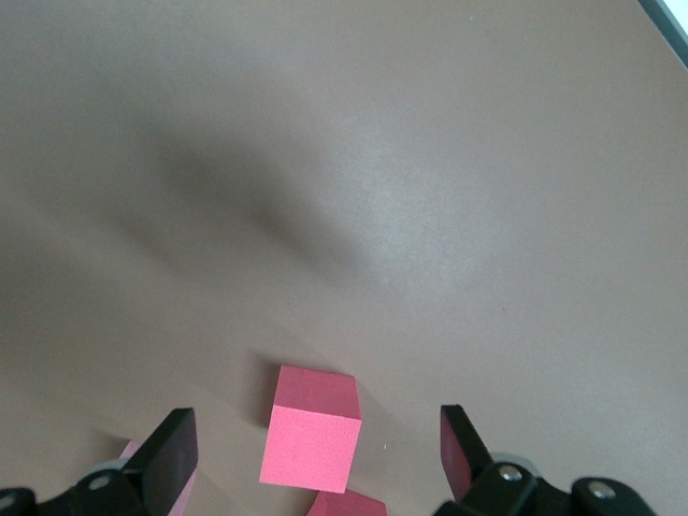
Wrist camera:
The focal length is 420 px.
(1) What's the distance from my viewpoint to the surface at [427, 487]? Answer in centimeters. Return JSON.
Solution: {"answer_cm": 36}
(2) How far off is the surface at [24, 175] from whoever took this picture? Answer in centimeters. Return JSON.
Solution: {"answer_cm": 28}
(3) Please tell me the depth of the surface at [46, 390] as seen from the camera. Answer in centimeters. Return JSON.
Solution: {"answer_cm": 32}
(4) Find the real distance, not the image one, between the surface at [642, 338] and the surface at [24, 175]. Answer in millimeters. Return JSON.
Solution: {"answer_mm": 487}
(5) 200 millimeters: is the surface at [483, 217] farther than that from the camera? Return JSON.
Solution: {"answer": true}
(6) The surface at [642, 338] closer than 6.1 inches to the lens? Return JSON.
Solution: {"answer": false}
